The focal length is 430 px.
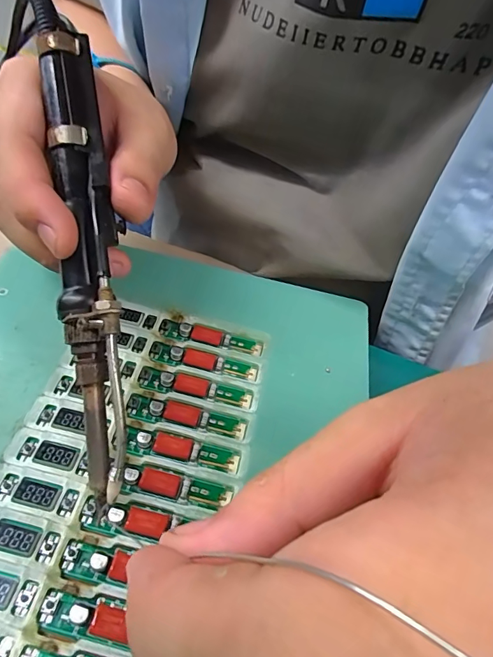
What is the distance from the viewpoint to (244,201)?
0.292m

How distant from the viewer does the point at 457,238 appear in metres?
0.200

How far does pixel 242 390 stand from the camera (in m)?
0.218

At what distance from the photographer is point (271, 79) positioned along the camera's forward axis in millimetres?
221

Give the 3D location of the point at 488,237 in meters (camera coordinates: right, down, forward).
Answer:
(0.103, -0.039, 0.189)

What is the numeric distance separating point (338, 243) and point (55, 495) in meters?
0.204

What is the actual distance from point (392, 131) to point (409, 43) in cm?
3.9

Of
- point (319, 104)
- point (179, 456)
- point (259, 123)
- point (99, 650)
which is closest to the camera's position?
point (99, 650)

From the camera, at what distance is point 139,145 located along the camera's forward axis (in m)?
0.186

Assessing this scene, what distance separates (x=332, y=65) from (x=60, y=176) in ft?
0.452

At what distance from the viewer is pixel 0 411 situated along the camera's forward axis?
7.27 inches

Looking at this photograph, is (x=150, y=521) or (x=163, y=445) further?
(x=163, y=445)

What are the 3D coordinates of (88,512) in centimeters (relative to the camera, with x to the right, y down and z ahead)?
(-6.3, 7.3, 16.6)

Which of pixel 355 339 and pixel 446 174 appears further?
pixel 355 339

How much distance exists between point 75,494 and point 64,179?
12.7 cm

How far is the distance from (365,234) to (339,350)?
73 mm

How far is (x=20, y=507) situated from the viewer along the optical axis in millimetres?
162

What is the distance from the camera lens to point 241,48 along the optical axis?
22.1 cm

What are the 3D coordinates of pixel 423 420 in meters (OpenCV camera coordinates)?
(0.038, 0.020, 0.095)

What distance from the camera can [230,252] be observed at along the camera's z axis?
1.043 ft

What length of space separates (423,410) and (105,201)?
138 mm

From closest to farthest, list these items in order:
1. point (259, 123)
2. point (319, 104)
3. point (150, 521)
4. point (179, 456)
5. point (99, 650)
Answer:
point (99, 650) < point (150, 521) < point (179, 456) < point (319, 104) < point (259, 123)

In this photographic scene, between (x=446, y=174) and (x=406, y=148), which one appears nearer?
(x=446, y=174)
